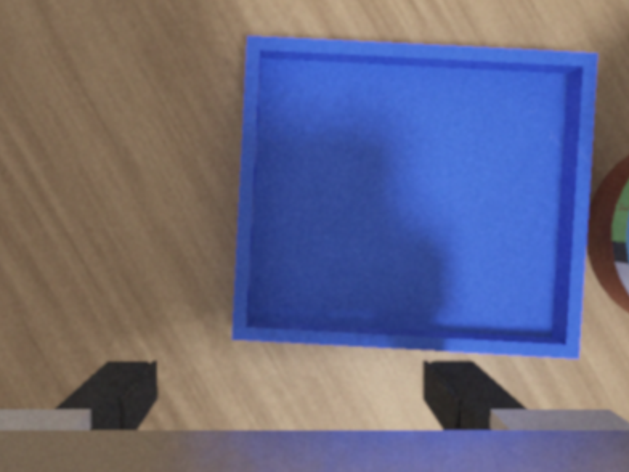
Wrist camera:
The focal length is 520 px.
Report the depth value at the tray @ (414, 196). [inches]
7.1 in

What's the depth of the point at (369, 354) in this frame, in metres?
0.185 m

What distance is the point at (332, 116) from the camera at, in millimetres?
177 mm

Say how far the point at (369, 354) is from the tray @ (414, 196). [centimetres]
5.6 cm

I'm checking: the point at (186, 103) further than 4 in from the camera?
yes

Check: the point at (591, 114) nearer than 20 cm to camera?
yes

